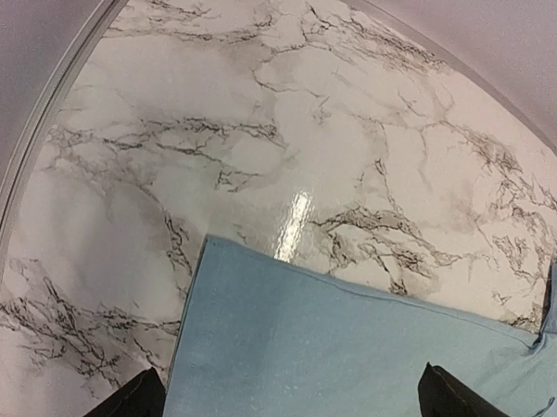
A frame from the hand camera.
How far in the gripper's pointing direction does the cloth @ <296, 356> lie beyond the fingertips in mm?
Approximately 95 mm.
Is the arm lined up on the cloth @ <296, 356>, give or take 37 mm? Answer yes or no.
no
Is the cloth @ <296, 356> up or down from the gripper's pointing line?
Down.
